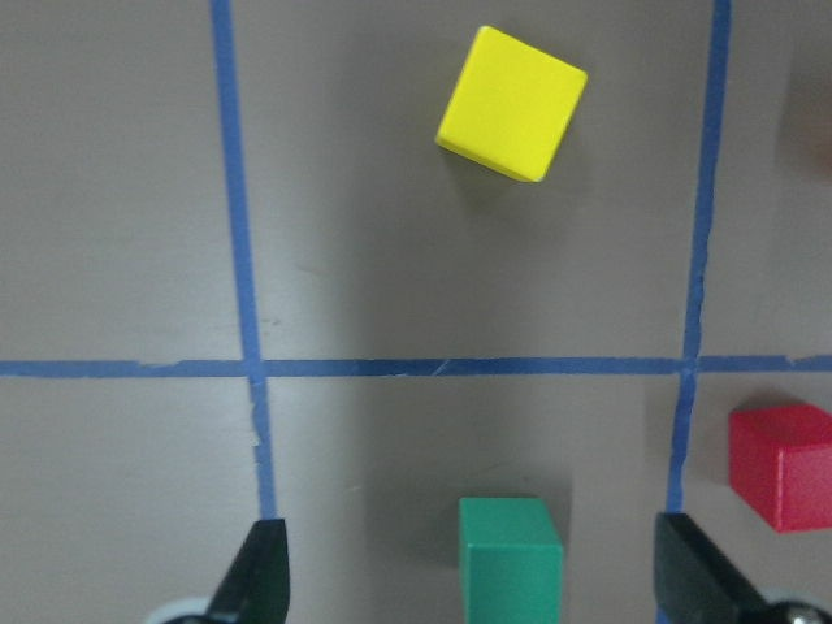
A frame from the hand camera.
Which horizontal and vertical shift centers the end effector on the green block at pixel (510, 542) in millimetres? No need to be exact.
33 mm right, 76 mm down
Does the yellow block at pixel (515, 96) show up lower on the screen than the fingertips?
no
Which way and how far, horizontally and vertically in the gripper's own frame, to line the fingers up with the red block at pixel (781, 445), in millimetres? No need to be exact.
170 mm right, 25 mm down
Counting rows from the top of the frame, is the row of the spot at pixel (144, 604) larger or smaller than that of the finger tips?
larger
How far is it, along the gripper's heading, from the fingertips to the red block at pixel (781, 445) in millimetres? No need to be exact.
143 mm
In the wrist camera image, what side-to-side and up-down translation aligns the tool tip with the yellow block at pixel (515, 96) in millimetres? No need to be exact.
28 mm right, 138 mm up
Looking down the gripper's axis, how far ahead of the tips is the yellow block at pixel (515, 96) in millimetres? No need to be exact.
114 mm
